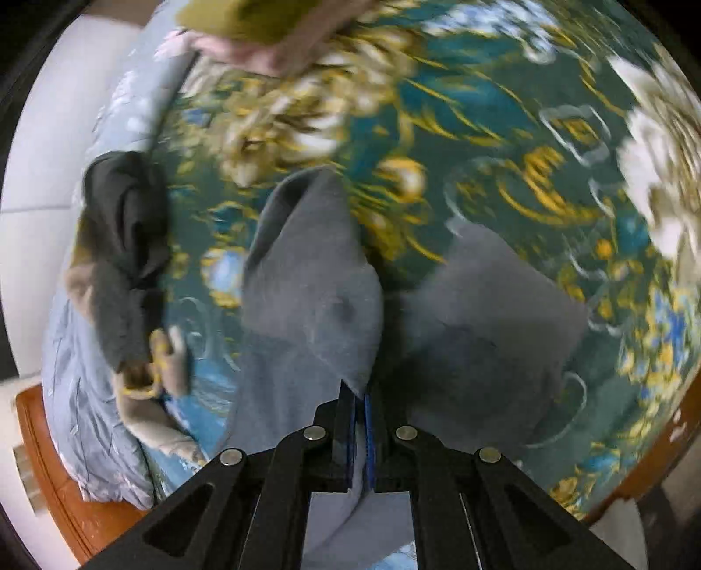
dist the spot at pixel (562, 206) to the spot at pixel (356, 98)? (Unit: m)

0.169 meters

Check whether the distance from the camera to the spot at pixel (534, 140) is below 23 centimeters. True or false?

true

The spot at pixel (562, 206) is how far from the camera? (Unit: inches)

5.0 inches

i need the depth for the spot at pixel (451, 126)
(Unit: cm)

14.4 centimeters

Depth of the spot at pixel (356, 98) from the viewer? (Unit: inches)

6.5 inches

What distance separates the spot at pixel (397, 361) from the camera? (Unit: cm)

16.2 centimeters

